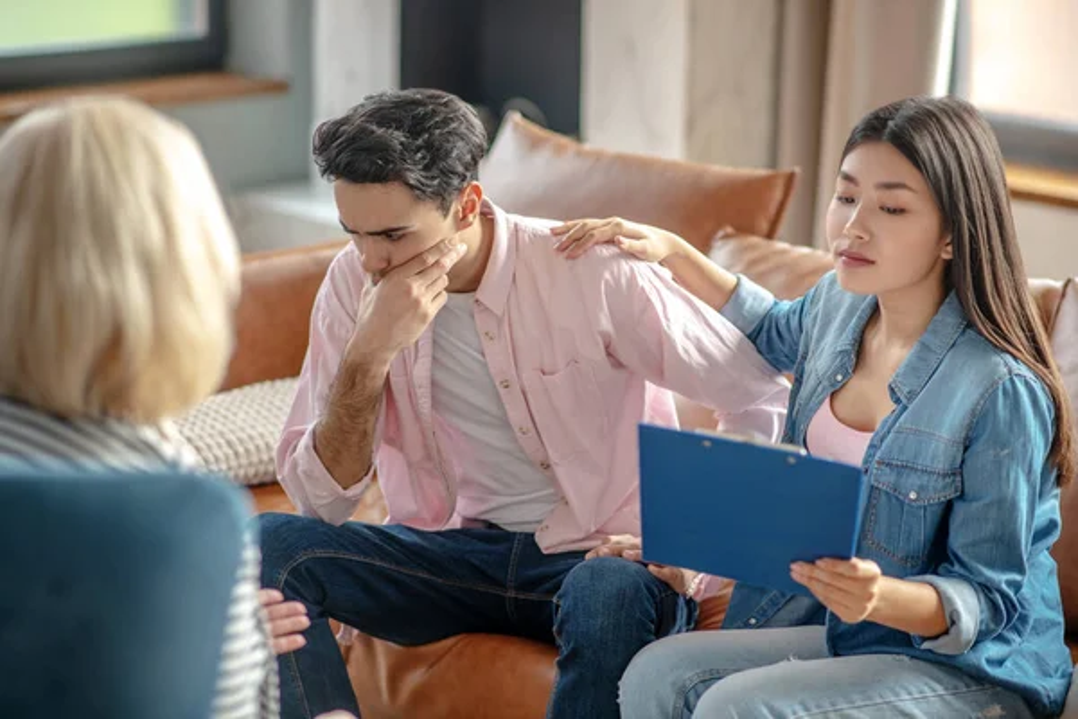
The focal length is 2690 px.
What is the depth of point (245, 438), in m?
4.43
